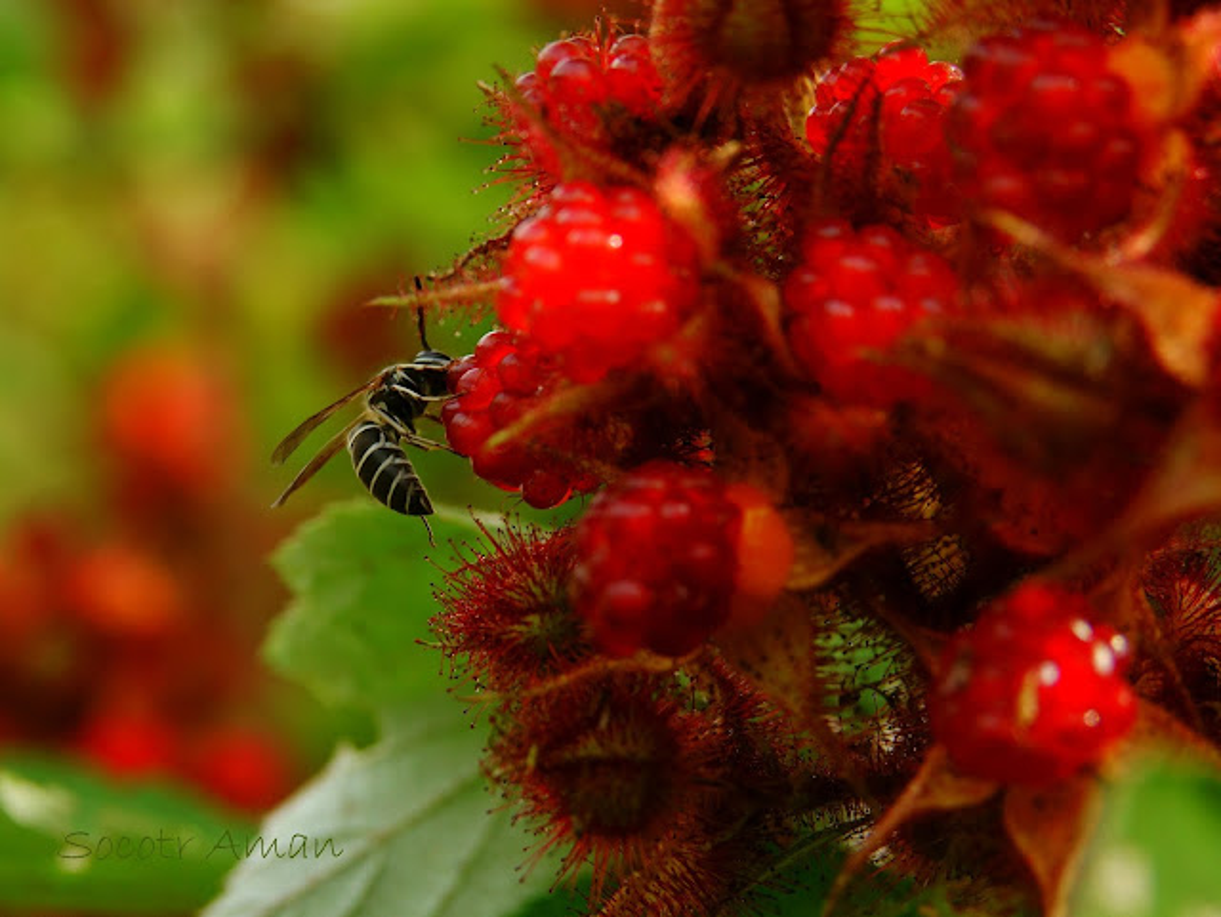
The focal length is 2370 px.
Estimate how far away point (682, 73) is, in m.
0.142
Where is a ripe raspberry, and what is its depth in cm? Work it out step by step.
Location: (676, 559)
Opposite edges: (573, 591), (783, 525)
Size in the image = sqrt((783 - 573)^2 + (591 - 525)^2) = 220 px
Physical size ≈ 1.3 cm
Depth = focal length * physical size / size in the image = 2370 * 1.3 / 220 = 14.0 cm
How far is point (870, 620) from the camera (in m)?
0.141
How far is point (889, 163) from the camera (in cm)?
14.1
